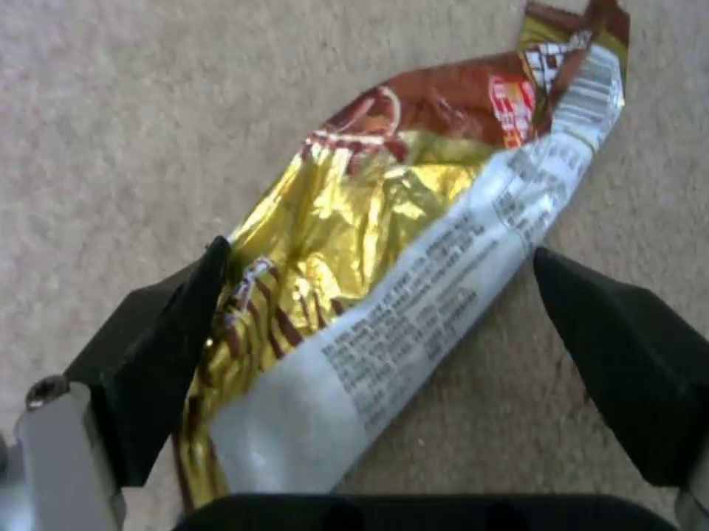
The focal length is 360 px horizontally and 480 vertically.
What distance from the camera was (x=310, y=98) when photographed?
15.0 centimetres

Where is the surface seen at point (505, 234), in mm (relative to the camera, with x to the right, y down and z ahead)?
(49, -8, 120)

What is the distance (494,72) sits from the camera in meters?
0.135

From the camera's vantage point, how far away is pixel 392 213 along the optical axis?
0.120m

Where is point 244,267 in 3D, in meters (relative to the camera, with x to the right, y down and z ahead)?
(-0.038, 0.000, 0.120)

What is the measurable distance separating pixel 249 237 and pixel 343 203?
33 mm

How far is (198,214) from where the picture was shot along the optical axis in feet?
0.462

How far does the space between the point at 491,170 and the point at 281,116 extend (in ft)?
0.276

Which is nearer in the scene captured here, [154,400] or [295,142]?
[154,400]

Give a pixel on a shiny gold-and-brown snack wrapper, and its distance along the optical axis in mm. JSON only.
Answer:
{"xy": [385, 222], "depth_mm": 119}

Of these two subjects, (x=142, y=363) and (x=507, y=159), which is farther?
(x=507, y=159)

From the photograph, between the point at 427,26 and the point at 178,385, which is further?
the point at 427,26

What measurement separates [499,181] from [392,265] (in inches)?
1.78

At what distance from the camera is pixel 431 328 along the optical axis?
115mm

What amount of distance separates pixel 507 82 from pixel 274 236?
0.312 feet

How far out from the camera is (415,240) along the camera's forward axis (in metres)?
0.118

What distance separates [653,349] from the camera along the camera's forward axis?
0.077 meters

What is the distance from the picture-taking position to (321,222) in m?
0.122
